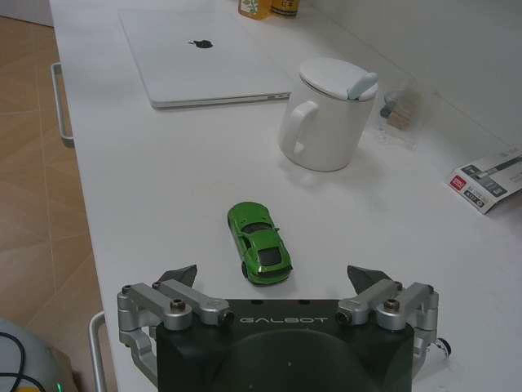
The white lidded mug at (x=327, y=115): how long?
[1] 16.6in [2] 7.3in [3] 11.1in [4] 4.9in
4
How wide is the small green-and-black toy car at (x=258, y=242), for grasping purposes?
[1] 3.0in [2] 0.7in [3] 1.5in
3
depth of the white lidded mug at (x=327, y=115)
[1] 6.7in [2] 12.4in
2
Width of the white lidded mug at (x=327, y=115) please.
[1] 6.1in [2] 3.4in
2
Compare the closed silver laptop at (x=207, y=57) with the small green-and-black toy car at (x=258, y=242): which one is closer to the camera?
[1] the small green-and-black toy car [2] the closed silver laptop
1
